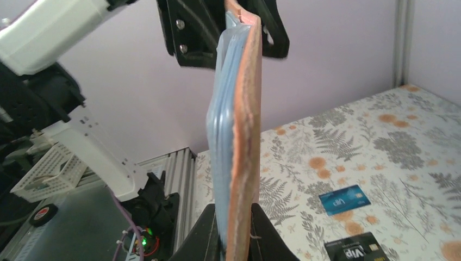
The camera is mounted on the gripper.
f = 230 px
Query: Starting at the middle of the photo, does the path to the blue card at (346, 198) head away from or towards the left border?
Result: Away from
Query: If air were blown at the black card at (357, 247) from the outside inward toward the photo's middle, which way would the black card at (357, 247) be pushed, right or left?
Result: Left
Query: Is a small rightward camera yaw a good way to centre the blue card at (346, 198)?
Result: Yes
